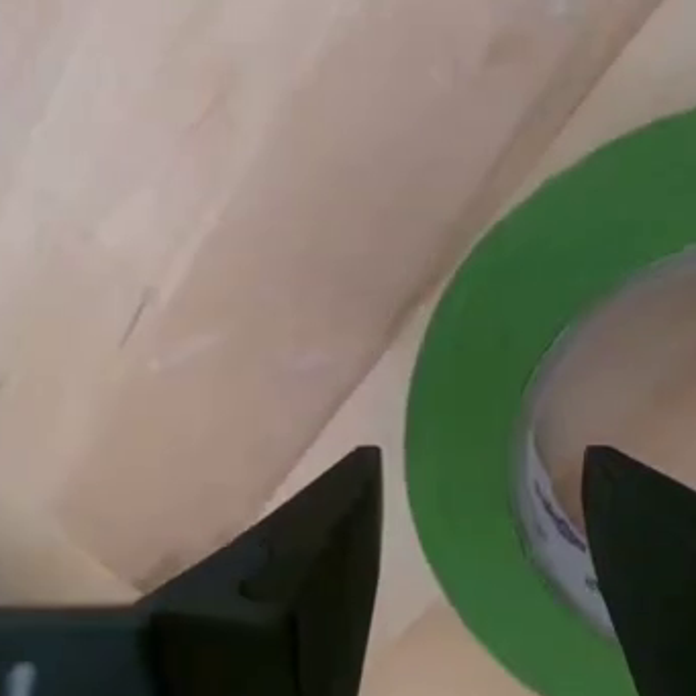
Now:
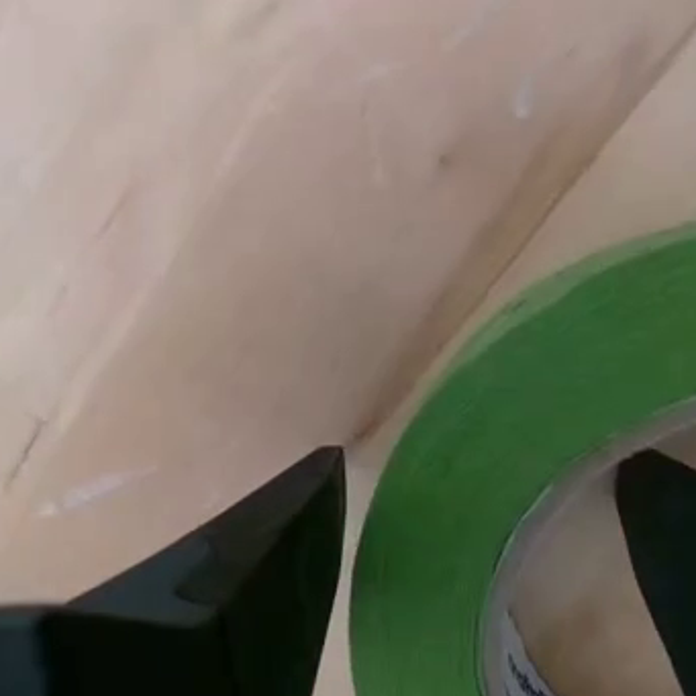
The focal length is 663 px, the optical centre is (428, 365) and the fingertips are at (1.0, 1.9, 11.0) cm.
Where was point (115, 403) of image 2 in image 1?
[208, 275]
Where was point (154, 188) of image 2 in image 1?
[244, 86]
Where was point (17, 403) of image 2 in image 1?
[129, 277]
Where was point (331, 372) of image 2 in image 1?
[383, 246]
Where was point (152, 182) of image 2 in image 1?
[243, 80]
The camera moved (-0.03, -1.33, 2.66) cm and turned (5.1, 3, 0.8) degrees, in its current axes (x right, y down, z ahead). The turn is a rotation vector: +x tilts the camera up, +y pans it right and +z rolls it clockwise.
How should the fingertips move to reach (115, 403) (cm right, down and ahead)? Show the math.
Same point in image 1: (208, 275)
Lens distortion: small
Without the rotation = (208, 275) rotated by (-5.1, -3, -0.8) degrees = (170, 337)
Shift in y = 337 - 403 = -66 px
Pixels from centre = 337 - 365 = -28 px
Depth = (focal length * move down - pixels from centre * move ahead) / shift = (663 * (-1.33) - (-28) * 2.66) / (-66) = (-881.79 - (-74.48)) / (-66) = -807.31 / (-66) = 12.2 cm
Right of the camera = (x - centre x) * depth / focal length = (115 - 428) * 12.2 / 663 = -5.8 cm
Down from the camera = (y - centre y) * depth / focal length = (403 - 365) * 12.2 / 663 = 0.7 cm
Offset = (right, down, depth) - fingertips = (-5.8, 0.7, 12.2) - (1.0, 1.9, 11.0) = (-6.8, -1.2, 1.2) cm
Would closing now pinch that exact spot? no
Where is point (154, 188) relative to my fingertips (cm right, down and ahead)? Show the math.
Same point in image 1: (244, 86)
Lens distortion: small
Without the rotation = (244, 86) rotated by (-5.1, -3, -0.8) degrees = (209, 152)
Shift in x = 209 - 154 = 55 px
Pixels from centre = 209 - 428 = -219 px
Depth = (focal length * move right - pixels from centre * move ahead) / shift = (663 * (-0.03) - (-219) * 2.66) / 55 = (-19.89 - (-582.54)) / 55 = 562.65 / 55 = 10.2 cm
Right of the camera = (x - centre x) * depth / focal length = (154 - 428) * 10.2 / 663 = -4.2 cm
Down from the camera = (y - centre y) * depth / focal length = (188 - 365) * 10.2 / 663 = -2.7 cm
Offset = (right, down, depth) - fingertips = (-4.2, -2.7, 10.2) - (1.0, 1.9, 11.0) = (-5.2, -4.6, -0.8) cm
Would closing now pinch that exact spot? no
